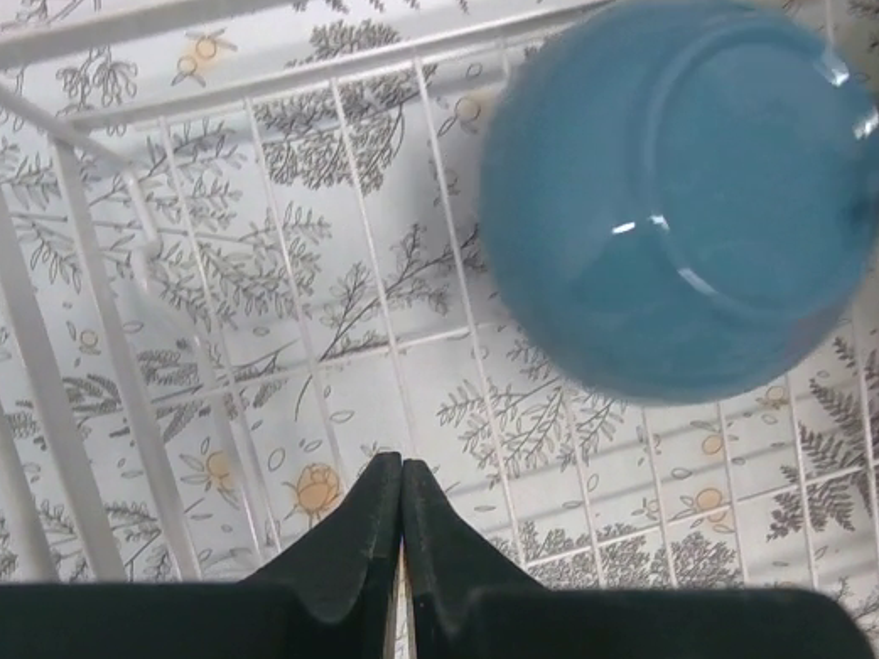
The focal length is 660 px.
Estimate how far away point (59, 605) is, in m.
0.033
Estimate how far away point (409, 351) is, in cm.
25.7
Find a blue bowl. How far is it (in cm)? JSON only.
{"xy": [682, 191], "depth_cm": 15.1}
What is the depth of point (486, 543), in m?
0.094
